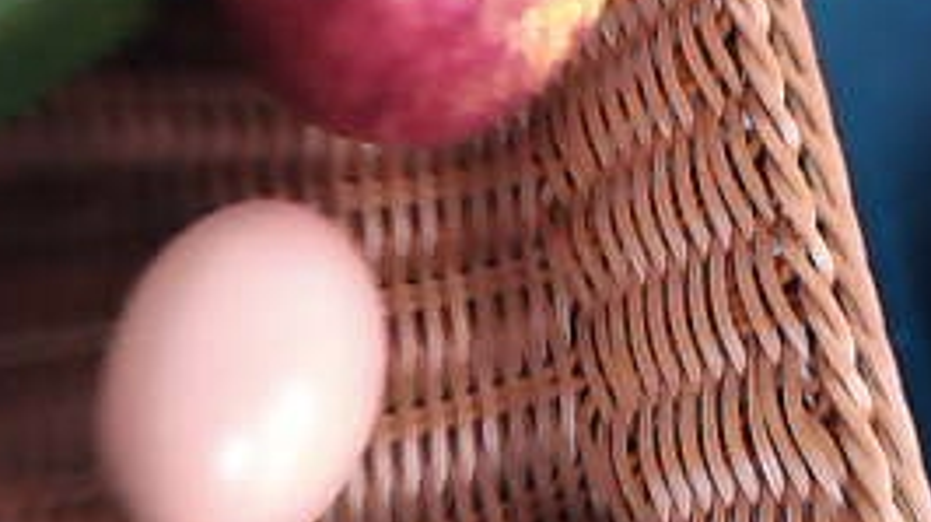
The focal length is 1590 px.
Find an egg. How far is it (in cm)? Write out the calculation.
Position in the image: (246, 380)
Opposite edges: (114, 340), (373, 426)
Apparent span = √((373 − 114)² + (426 − 340)²) = 273 px
Physical span ≈ 4.3 cm
Depth = focal length × physical span / apparent span = 1590 × 4.3 / 273 = 25.0 cm
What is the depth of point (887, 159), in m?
0.341
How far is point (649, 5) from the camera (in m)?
0.289
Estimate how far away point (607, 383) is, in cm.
29.6
